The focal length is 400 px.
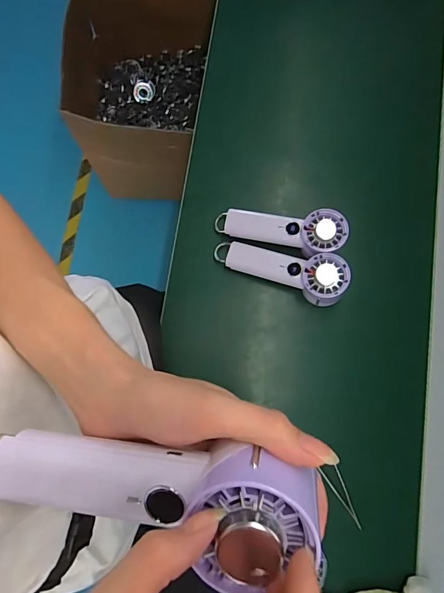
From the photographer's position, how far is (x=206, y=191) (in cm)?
63.0

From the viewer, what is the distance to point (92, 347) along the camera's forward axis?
0.23 meters

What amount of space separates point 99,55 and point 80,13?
131 millimetres

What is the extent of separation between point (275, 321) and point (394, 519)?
31.5 centimetres

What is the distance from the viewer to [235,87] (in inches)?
25.45

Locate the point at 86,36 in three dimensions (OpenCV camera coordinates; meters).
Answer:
(-0.394, -0.757, 1.161)

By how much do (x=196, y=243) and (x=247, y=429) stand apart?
0.45m

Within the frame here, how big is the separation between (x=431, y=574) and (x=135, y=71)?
56.78 inches

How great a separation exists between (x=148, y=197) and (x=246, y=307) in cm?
92.7

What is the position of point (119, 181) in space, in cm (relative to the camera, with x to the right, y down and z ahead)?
(-33.6, -37.6, 130.4)

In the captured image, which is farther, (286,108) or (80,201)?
(80,201)

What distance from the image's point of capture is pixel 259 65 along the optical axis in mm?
649

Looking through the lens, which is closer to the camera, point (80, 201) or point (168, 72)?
point (168, 72)

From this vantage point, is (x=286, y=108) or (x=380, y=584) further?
(x=286, y=108)

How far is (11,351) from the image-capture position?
258 millimetres

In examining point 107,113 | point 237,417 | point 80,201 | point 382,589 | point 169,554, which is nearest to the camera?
point 169,554

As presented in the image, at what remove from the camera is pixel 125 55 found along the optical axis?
4.050 feet

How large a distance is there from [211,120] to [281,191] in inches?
6.25

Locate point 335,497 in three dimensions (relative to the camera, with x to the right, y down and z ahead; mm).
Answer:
(155, 274, 545)

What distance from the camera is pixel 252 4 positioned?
0.67 metres

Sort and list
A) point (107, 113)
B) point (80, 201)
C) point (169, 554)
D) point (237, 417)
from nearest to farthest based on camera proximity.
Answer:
point (169, 554) → point (237, 417) → point (107, 113) → point (80, 201)

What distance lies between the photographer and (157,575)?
0.500 ft

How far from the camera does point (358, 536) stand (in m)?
0.54
